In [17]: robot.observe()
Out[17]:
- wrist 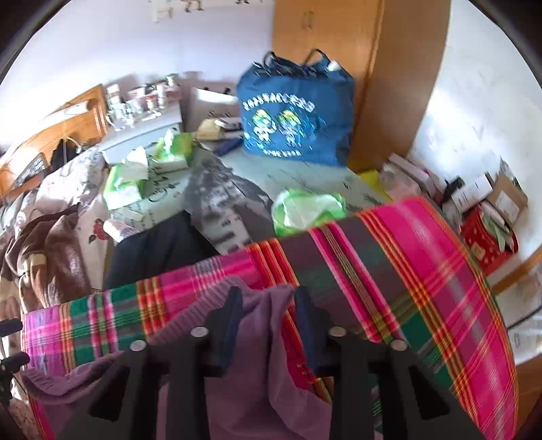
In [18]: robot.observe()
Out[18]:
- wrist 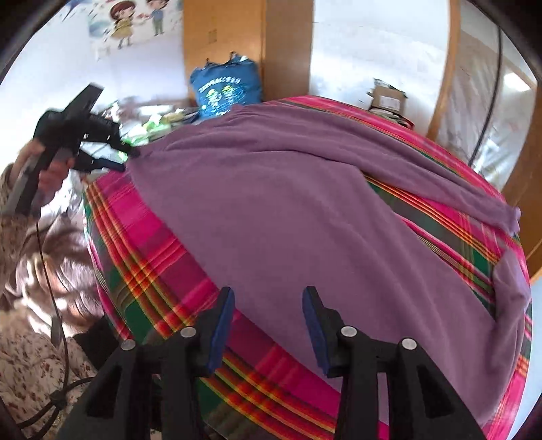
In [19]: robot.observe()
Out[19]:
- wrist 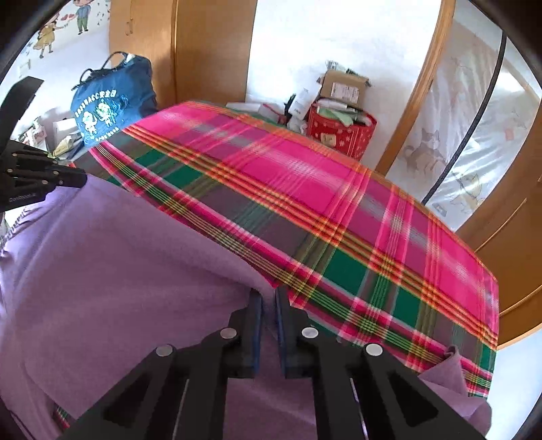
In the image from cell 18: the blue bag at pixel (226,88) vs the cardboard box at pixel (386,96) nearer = the blue bag
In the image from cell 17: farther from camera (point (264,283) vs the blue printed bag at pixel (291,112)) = the blue printed bag at pixel (291,112)
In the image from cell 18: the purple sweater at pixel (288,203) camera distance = 0.214 meters
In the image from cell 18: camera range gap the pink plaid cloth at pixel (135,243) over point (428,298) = 0.045 meters
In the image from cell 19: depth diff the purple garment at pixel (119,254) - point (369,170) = -0.141 meters
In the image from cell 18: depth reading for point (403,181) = 0.244 meters
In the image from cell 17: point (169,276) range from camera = 0.195 meters
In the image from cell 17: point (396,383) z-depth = 0.044 meters
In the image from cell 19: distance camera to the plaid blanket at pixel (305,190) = 0.235 meters
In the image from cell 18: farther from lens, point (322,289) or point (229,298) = point (322,289)
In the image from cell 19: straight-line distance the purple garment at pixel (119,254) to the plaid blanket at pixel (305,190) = 0.204 meters
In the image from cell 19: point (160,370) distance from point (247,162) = 0.243 meters
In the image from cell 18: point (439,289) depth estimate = 0.150 meters
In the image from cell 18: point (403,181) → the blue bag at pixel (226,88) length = 0.771 meters
